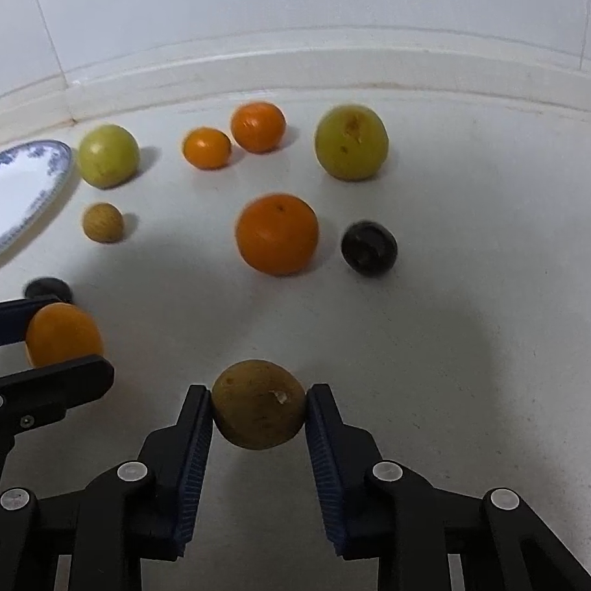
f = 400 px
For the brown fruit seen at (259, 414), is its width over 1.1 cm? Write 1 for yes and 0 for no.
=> 1
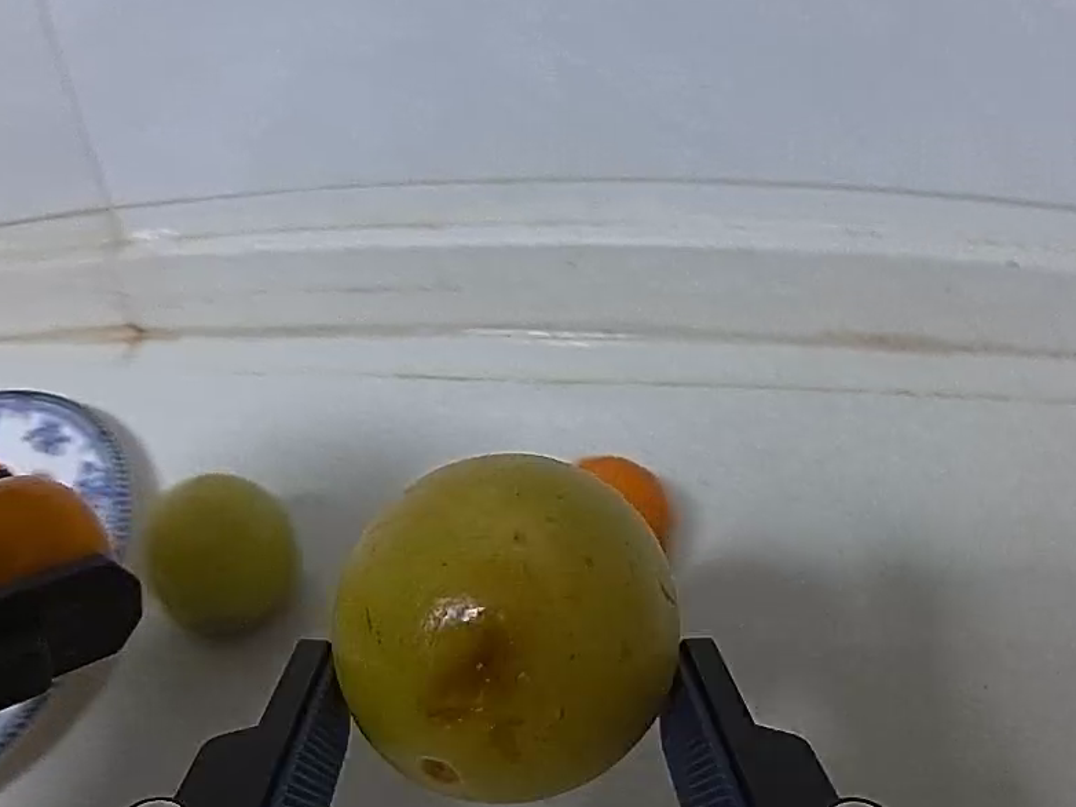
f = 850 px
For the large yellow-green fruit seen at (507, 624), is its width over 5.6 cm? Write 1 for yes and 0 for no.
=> 0
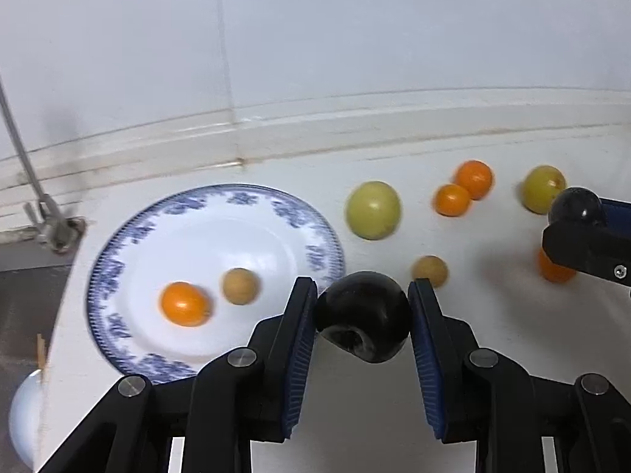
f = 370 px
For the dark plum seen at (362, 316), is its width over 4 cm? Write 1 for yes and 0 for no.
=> 0
